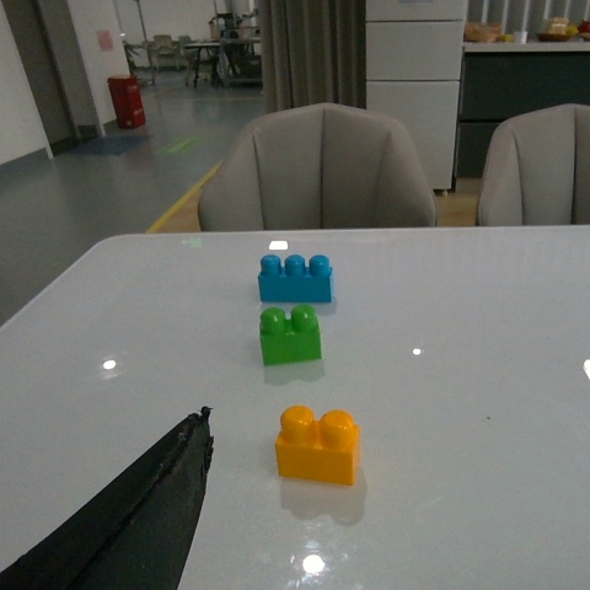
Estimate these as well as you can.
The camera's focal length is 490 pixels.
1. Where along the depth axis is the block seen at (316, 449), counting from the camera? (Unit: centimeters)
38.3 centimeters
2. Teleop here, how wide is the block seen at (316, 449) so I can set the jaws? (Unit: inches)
2.6 inches
